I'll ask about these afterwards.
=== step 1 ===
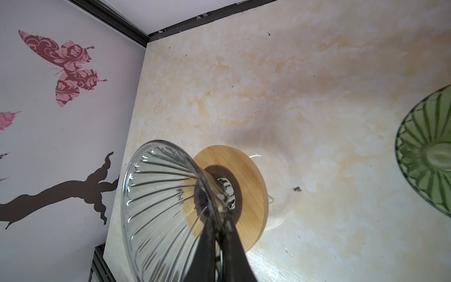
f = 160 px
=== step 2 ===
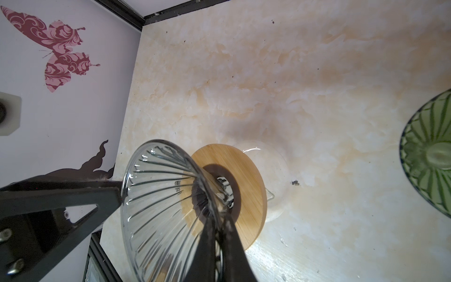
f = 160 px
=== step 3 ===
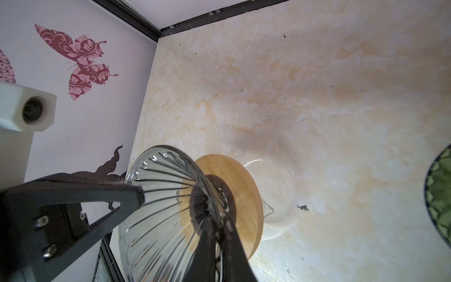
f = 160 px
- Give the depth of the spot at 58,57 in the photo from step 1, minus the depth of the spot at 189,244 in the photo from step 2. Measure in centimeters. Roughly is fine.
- 30 cm
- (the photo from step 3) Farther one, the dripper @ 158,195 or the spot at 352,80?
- the spot at 352,80
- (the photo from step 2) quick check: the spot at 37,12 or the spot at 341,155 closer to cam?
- the spot at 341,155
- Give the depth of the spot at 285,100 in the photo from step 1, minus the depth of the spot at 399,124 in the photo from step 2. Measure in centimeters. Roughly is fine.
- 8 cm
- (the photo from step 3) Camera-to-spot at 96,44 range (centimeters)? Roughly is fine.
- 48 cm
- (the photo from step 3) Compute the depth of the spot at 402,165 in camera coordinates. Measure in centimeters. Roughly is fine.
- 16 cm
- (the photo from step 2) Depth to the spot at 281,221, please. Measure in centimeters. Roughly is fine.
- 23 cm
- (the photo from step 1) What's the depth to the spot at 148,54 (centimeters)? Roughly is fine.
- 53 cm
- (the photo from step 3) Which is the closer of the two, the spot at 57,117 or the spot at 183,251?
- the spot at 183,251
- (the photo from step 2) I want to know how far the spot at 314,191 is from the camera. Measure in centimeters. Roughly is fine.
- 21 cm
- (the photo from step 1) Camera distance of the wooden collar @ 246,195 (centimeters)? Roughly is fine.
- 14 cm
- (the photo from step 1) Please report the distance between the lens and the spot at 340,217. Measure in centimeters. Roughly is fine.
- 20 cm
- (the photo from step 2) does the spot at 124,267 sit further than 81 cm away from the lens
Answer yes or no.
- no
